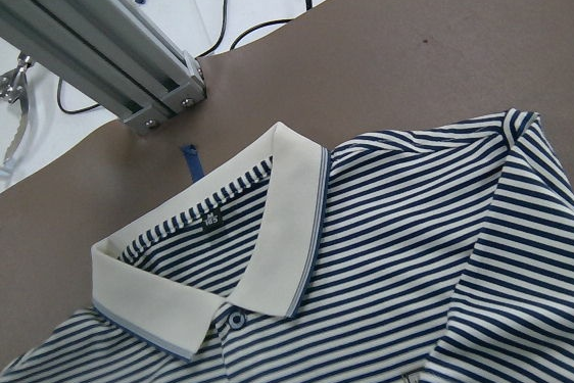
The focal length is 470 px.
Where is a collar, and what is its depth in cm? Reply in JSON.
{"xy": [169, 314], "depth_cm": 30.6}
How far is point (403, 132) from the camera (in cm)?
29.8
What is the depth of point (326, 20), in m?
0.354
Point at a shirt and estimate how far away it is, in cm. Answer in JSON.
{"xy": [393, 289], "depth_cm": 27.4}
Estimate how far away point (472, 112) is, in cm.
29.6
